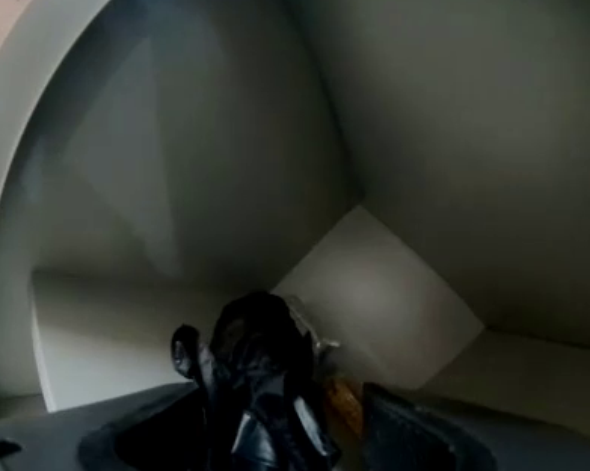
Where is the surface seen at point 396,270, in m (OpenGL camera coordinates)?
(0.155, -0.051, -0.330)

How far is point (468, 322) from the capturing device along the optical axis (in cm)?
27.4

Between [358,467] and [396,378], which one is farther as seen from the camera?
[396,378]

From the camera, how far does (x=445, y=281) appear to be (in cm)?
29.8

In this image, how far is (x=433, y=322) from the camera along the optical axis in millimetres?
291

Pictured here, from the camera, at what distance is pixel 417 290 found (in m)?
0.312

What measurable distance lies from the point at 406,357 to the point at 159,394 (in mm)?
340

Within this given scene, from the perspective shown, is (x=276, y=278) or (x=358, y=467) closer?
(x=358, y=467)

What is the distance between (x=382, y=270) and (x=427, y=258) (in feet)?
0.227

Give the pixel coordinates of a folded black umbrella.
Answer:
(260, 444)

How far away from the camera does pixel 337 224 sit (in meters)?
0.377

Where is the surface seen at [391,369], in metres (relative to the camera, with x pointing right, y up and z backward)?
(0.149, -0.194, -0.290)

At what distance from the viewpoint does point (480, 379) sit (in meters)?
0.185

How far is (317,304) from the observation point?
35.7cm

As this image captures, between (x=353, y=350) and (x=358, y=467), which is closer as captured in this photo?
(x=358, y=467)

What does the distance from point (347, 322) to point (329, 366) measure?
77 millimetres

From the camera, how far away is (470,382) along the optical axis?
0.643 ft

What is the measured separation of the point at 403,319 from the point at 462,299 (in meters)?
0.093
